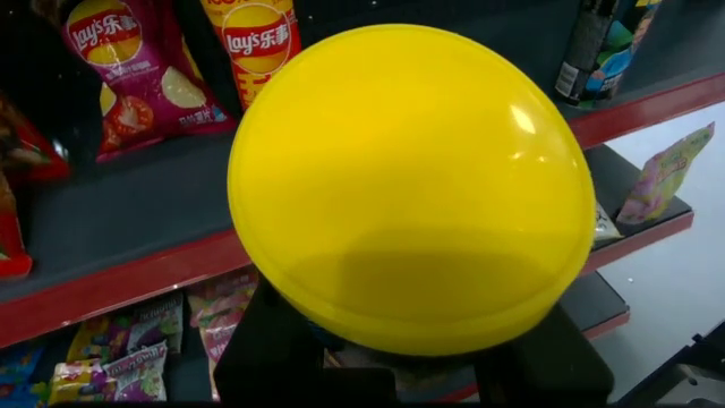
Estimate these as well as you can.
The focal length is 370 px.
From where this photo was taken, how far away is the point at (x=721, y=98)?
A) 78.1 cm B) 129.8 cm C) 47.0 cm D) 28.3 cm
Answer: C)
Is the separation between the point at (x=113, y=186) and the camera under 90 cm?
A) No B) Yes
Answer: B)
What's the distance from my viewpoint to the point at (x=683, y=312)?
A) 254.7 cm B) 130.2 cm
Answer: B)
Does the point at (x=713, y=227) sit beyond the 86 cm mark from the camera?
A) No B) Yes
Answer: B)
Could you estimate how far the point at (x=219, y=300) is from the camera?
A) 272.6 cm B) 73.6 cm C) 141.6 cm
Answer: B)
